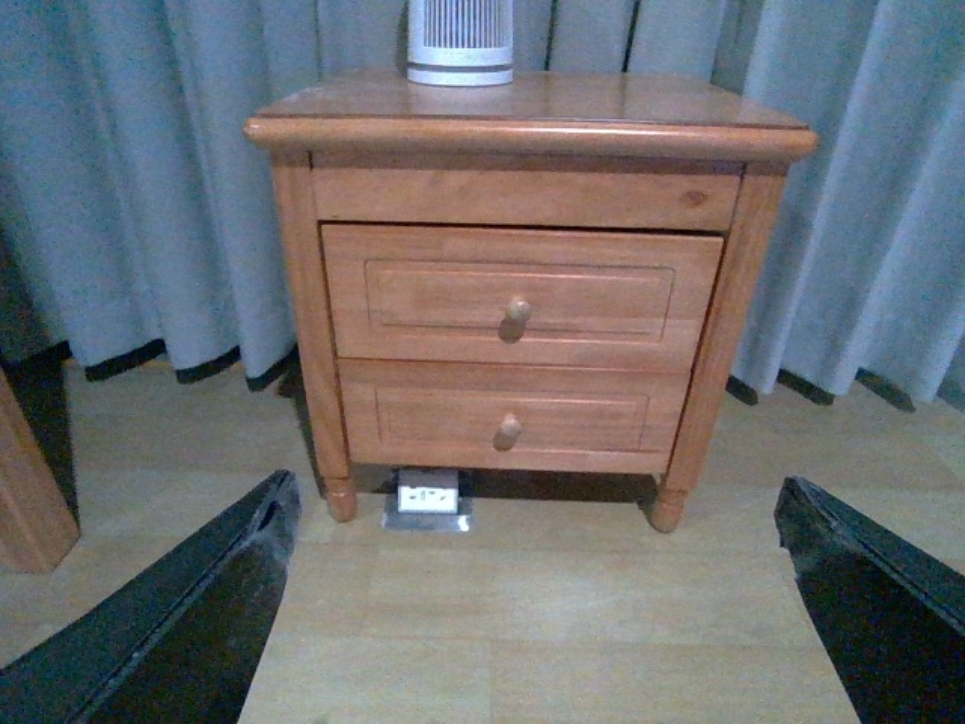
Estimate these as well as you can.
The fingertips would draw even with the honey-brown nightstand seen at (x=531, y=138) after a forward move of 415 millimetres.
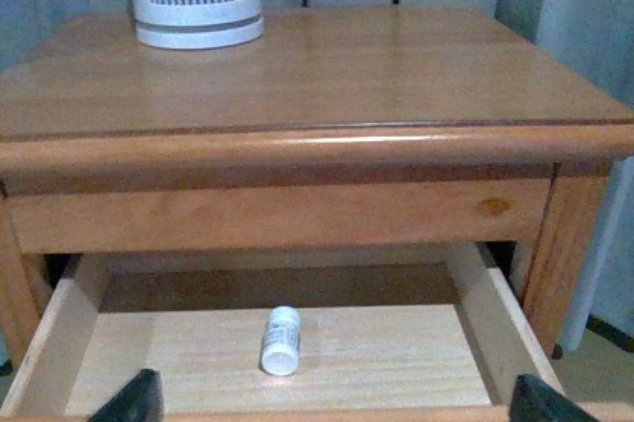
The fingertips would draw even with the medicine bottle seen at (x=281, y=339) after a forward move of 314 millimetres.
